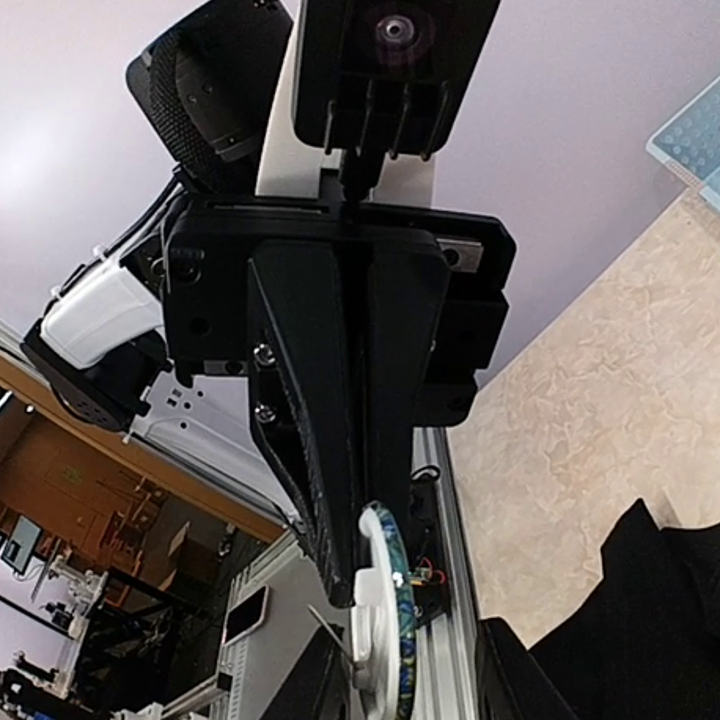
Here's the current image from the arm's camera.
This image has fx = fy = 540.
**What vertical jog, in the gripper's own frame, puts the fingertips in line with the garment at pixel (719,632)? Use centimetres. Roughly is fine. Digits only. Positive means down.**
16

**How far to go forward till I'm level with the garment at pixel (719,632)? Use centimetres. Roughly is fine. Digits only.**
9

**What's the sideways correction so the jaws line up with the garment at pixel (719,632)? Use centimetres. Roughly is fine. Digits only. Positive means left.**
-18

